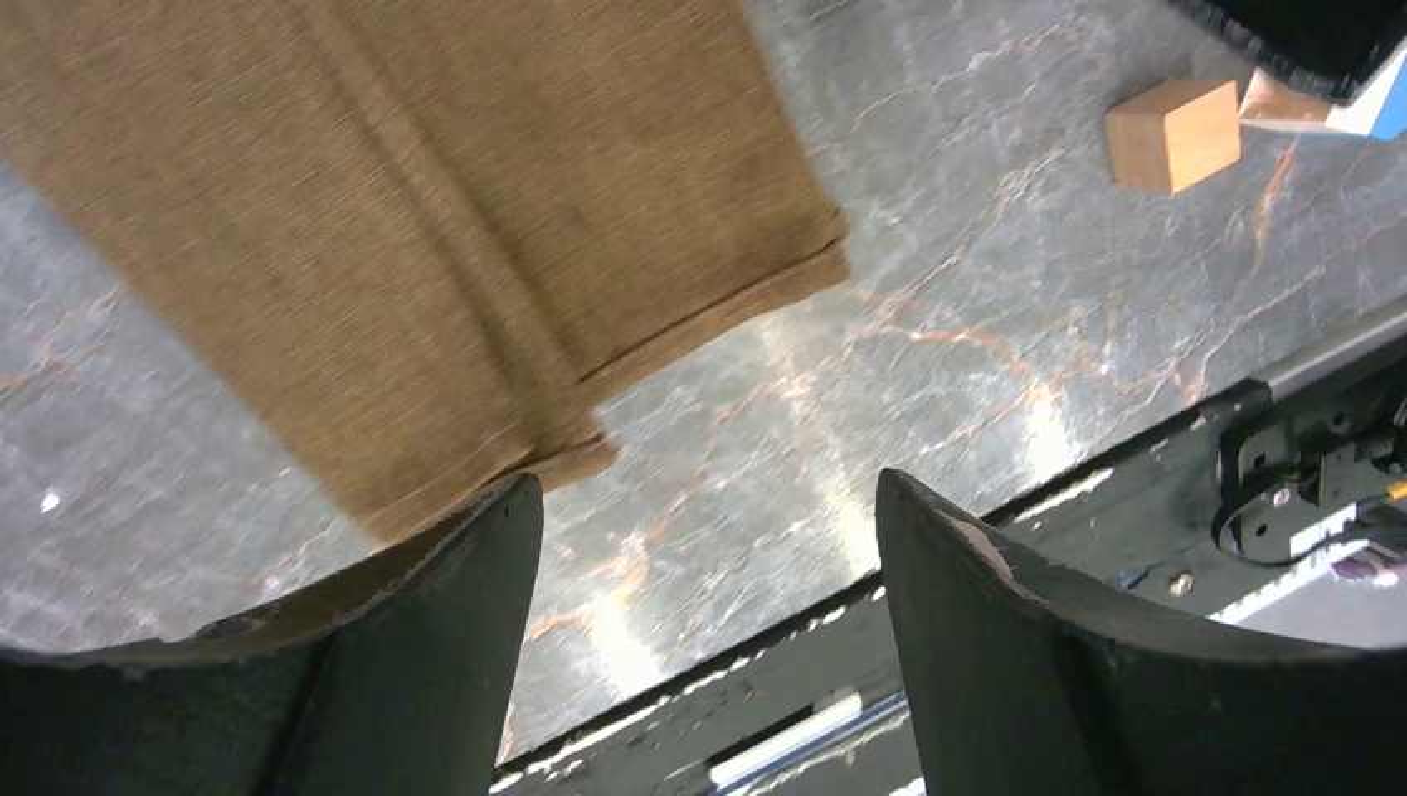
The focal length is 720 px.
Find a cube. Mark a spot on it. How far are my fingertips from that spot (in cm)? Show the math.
Where the fingertips would meet: pixel (705, 490), depth ~ 14.9 cm
Cube: pixel (1172, 135), depth ~ 21.2 cm
Ahead = object depth - fingertip depth = 21.2 - 14.9 = 6.3 cm
Right of the fingertips ~ 13.8 cm
Down from the fingertips ~ -9.8 cm
Total distance = sqrt(ahead**2 + right**2 + down**2) = sqrt(6.3**2 + 13.8**2 + (-9.8)**2) = 18.1 cm
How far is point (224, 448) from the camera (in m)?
0.20
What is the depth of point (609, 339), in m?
0.21
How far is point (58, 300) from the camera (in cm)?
17.6
